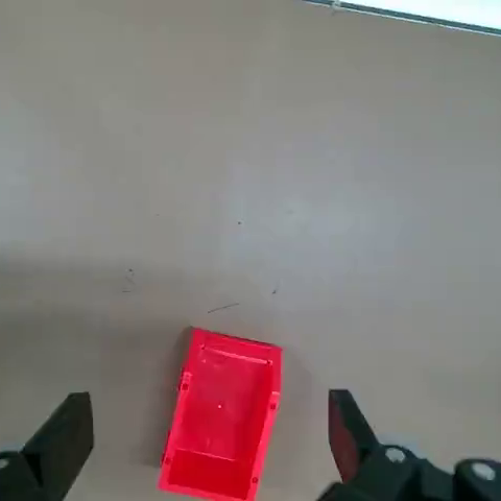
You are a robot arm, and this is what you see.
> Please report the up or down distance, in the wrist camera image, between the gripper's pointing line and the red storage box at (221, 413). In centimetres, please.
19.9 centimeters down
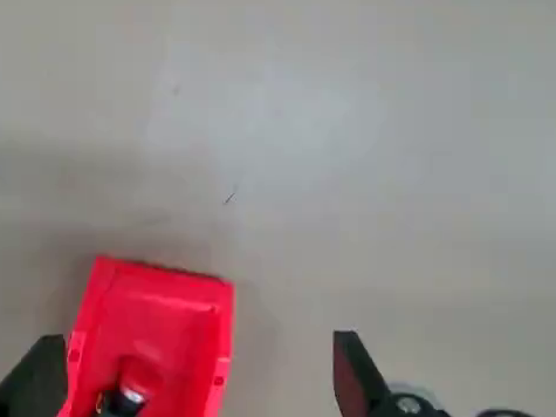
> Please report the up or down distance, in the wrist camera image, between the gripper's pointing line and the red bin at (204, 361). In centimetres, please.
11.3 centimeters down
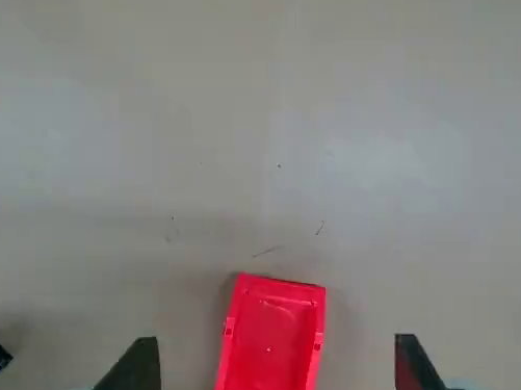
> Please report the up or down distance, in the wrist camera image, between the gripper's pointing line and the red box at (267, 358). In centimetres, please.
19.9 centimeters down
